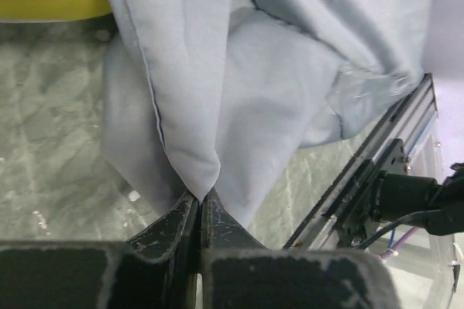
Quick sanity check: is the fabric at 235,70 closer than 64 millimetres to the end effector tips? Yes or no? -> no
